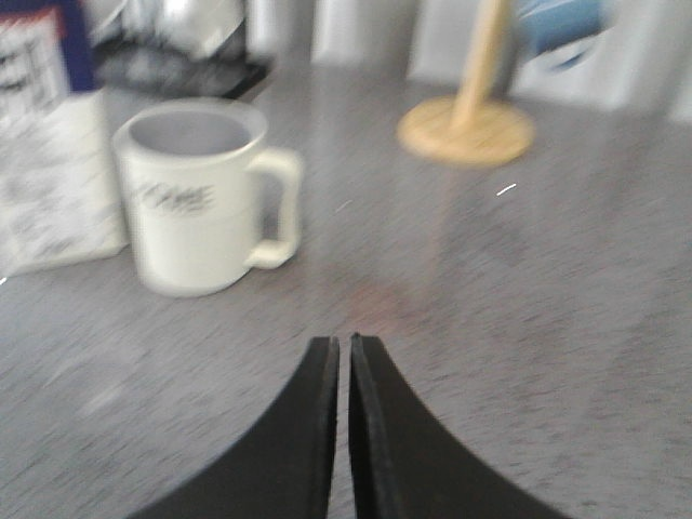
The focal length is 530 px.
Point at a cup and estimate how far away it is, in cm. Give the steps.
Position in the image: (178, 210)
Edges: (127, 209), (301, 176)
Size in the image = sqrt((301 - 127)^2 + (209 - 176)^2) = 177 px
True size ≈ 10.8 cm
Depth = focal length * true size / size in the image = 530 * 10.8 / 177 = 32.3 cm
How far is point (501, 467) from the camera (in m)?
0.264
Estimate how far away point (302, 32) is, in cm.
76.4
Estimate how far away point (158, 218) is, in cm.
31.8
